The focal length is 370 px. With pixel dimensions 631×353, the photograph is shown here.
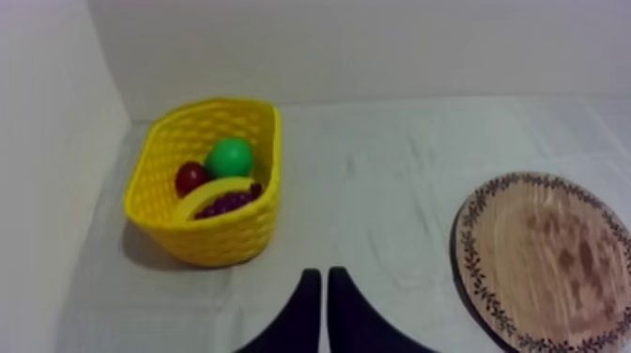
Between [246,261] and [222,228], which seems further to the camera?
[246,261]

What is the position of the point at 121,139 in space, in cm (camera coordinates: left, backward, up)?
(36.2, -60.8, 7.6)

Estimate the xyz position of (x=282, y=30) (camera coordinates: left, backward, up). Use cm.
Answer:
(5.5, -56.4, 24.7)

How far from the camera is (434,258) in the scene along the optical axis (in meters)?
0.411

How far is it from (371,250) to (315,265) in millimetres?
70

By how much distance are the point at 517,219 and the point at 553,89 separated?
0.387m

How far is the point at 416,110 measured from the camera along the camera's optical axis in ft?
2.016

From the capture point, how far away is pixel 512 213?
43.9 cm

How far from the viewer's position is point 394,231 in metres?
0.445

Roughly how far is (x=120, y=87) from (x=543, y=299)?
759mm

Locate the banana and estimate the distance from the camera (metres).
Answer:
(209, 200), 0.443 metres

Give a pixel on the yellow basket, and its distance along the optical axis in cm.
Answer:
(216, 238), 35.6 cm

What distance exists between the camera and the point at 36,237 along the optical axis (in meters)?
0.342

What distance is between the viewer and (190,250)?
1.207 feet

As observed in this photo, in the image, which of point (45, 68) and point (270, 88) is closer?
point (45, 68)

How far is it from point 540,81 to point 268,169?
57.2 centimetres

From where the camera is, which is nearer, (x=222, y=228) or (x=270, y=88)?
(x=222, y=228)

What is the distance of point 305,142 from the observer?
57.5cm

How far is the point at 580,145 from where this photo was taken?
1.738ft
